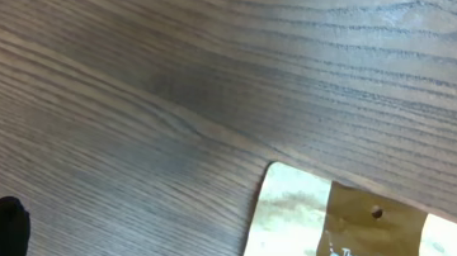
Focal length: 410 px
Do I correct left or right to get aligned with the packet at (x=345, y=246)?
Looks like right.
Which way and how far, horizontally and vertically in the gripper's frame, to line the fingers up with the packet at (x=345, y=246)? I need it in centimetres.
It's 7.4 cm to the right and 15.7 cm down in the gripper's frame.
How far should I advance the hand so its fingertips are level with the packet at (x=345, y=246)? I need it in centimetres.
13.1 cm more.
